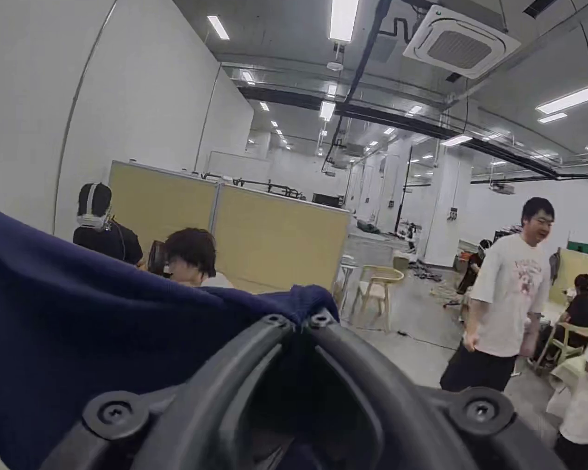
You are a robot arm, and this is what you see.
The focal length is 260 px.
Question: For pixel (372, 276) and pixel (439, 102), whose distance to the camera is larger?
(A) pixel (439, 102) (B) pixel (372, 276)
Answer: (A)

Question: how far away is pixel (312, 21) from pixel (192, 68)
(A) 1.66 m (B) 1.12 m (C) 3.62 m (D) 2.45 m
Answer: (C)

Question: Estimate how far pixel (491, 53) lies from pixel (372, 276) in the physical scene.
(A) 2.90 m (B) 5.07 m
Answer: (A)

Question: I want to know how far pixel (491, 53) is from the camera.
(A) 3.21 m (B) 1.76 m
Answer: (B)

Question: Which has the lower depth value, pixel (192, 68) or pixel (318, 33)?
(A) pixel (192, 68) (B) pixel (318, 33)
Answer: (A)

Question: From where the camera stands, is pixel (517, 132) or pixel (312, 21) closer?
(A) pixel (312, 21) (B) pixel (517, 132)
Answer: (A)

